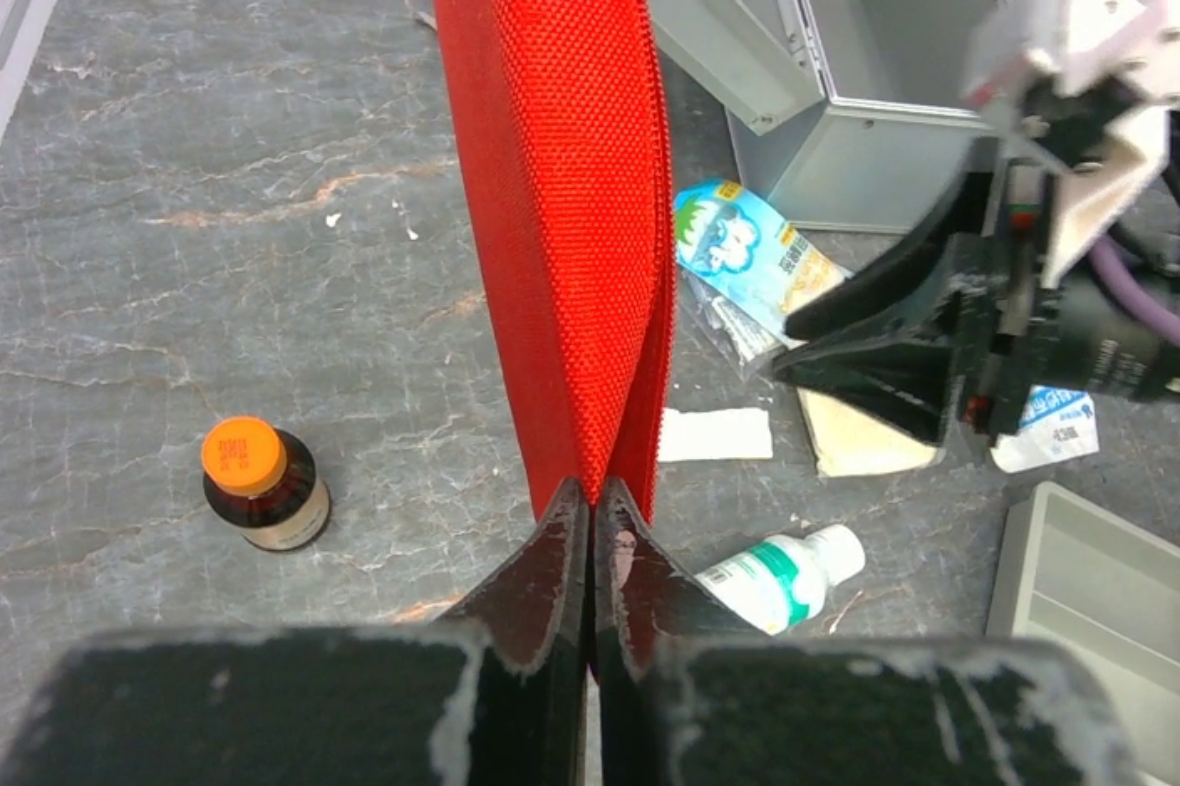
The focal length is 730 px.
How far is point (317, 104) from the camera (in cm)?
46.2
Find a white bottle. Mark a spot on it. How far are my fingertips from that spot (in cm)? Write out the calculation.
Where the fingertips would meet: pixel (593, 495), depth ≈ 14.9 cm
White bottle: pixel (771, 582), depth ≈ 35.9 cm
Ahead = object depth - fingertip depth = 35.9 - 14.9 = 21.0 cm
Right of the fingertips ≈ 8.6 cm
Down from the fingertips ≈ 7.0 cm
Total distance = √(ahead² + right² + down²) = √(21.0² + 8.6² + 7.0²) = 23.7 cm
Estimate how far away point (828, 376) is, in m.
0.31
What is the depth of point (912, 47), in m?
0.55
